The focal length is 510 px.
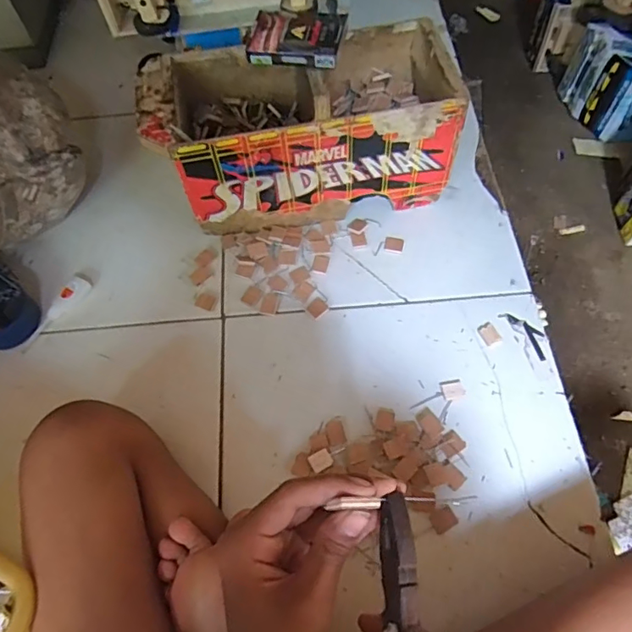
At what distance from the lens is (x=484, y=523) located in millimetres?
525

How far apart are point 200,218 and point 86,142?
0.996 feet

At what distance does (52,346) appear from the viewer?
640 millimetres

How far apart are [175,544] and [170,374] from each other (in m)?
0.21

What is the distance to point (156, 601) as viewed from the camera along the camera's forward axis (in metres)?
0.42

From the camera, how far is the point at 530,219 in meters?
0.86

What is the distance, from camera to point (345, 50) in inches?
25.99

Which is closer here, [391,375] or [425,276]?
[391,375]

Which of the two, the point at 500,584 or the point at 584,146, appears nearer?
the point at 500,584

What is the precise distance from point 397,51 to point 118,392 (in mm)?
562

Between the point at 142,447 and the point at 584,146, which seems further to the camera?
the point at 584,146

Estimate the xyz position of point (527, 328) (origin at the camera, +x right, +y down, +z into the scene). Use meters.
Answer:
(0.261, 0.015, 0.629)

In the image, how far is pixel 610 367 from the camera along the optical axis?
0.72 meters

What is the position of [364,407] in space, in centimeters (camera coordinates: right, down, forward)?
(5.6, 10.5, 58.7)

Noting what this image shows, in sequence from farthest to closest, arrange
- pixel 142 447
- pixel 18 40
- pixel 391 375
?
pixel 18 40, pixel 391 375, pixel 142 447

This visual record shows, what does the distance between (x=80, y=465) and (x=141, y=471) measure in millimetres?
52

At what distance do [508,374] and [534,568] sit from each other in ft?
0.67

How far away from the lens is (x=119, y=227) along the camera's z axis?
28.36 inches

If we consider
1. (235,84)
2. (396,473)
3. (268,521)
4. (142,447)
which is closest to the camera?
(268,521)

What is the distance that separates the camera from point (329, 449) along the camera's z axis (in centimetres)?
55.9

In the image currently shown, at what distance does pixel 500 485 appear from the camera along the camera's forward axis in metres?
0.54

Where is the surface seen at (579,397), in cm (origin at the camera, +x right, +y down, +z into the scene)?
(36.7, 11.4, 70.8)

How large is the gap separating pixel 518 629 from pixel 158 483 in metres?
0.33
